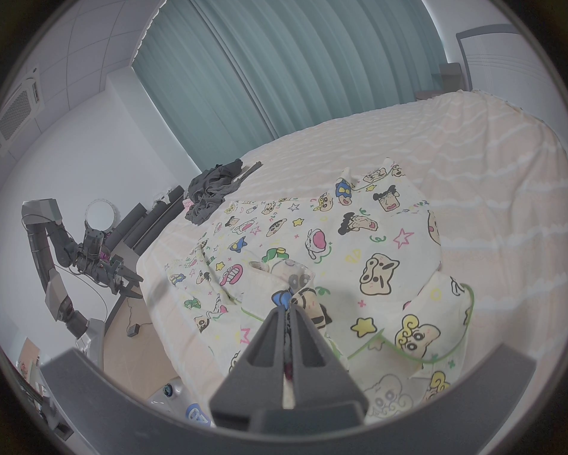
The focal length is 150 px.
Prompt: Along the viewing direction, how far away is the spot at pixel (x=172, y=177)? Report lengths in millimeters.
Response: 2071 millimeters

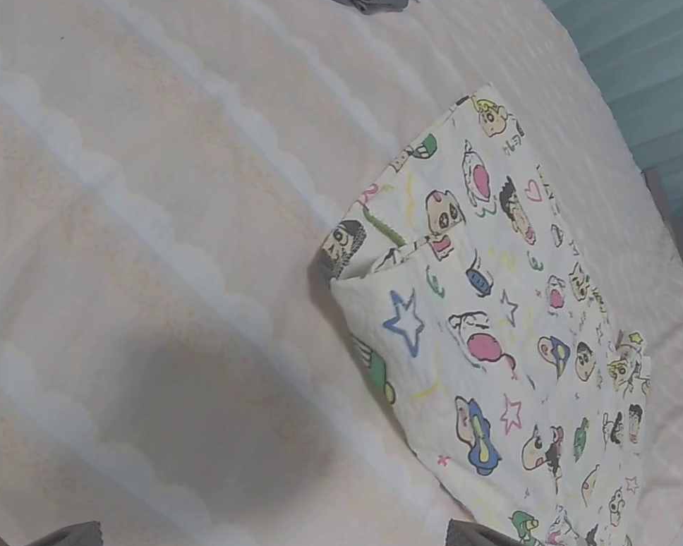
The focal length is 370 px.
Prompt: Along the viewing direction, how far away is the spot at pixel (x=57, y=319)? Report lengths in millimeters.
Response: 105 millimeters

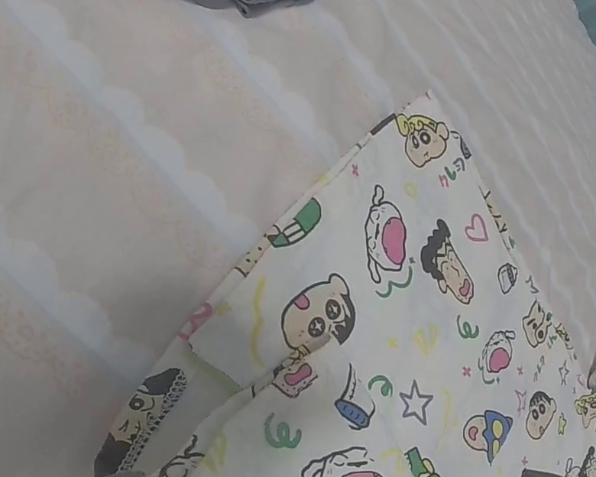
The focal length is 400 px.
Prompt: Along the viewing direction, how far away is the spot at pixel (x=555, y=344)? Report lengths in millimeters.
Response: 329 millimeters

